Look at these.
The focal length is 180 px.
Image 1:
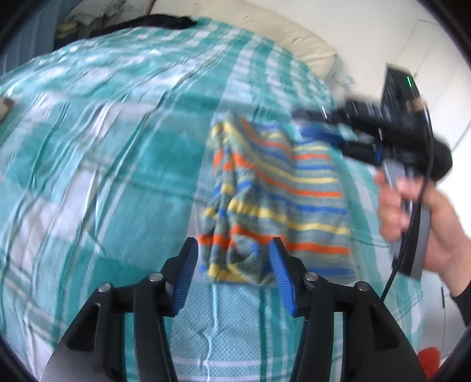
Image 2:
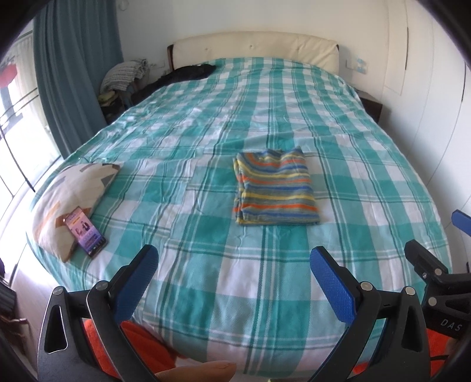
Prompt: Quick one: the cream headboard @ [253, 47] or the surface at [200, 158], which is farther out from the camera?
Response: The cream headboard @ [253, 47].

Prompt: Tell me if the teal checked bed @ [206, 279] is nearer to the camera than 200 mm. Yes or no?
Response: No.

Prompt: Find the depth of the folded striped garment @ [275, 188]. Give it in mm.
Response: 438 mm.

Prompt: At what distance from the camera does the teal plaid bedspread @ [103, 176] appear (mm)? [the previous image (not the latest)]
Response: 153 mm.

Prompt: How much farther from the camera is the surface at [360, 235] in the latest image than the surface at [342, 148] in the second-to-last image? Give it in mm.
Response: 141 mm.

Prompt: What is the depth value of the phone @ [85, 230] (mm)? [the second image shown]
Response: 365 mm.

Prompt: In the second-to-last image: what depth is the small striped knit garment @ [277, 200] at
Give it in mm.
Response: 210 mm.

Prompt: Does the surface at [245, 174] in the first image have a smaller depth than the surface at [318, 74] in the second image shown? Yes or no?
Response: Yes.

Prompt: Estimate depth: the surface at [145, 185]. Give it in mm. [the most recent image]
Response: 498 mm.

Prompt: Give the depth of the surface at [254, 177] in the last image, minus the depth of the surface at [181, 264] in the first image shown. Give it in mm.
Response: 373 mm.

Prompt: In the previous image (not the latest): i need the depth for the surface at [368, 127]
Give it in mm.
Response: 147 mm.

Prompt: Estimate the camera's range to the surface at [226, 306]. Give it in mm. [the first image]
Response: 132 mm.

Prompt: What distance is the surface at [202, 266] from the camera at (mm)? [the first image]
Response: 146 mm.

